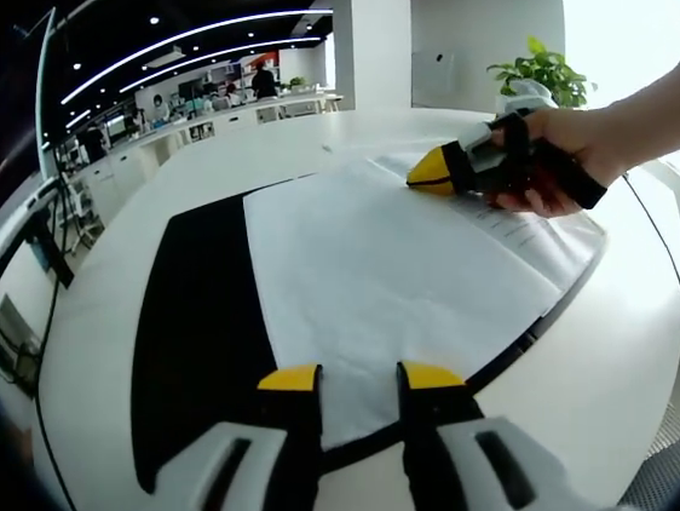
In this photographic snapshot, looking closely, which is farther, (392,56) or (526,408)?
(392,56)

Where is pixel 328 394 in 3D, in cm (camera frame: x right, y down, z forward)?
(-0.7, 6.9, 11.3)

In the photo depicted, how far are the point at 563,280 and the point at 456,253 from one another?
93 millimetres

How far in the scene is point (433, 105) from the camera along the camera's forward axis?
287.5cm

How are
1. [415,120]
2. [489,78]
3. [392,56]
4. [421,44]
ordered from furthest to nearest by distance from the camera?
1. [421,44]
2. [392,56]
3. [489,78]
4. [415,120]

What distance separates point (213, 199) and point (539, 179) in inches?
15.38

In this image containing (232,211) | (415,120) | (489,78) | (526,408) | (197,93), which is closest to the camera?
(526,408)

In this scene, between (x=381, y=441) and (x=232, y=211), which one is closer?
(x=381, y=441)

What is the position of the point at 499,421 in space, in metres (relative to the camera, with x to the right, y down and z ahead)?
(0.046, 0.051, 0.053)

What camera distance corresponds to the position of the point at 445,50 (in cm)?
222.7

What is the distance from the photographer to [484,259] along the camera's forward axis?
0.168 metres

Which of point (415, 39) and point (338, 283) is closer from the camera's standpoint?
point (338, 283)

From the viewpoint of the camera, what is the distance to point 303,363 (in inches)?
5.05

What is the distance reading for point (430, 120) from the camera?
0.711m

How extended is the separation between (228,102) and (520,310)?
14.265 ft

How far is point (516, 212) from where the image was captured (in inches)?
8.32

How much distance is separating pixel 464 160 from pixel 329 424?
9.08 inches

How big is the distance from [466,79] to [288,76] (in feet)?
15.674

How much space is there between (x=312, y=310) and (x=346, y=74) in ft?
9.887

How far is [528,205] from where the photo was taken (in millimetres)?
186

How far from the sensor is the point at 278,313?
15.8 centimetres

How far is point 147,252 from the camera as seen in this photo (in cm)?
23.4

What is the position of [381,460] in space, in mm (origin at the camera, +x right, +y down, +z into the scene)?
(16, 92, 85)
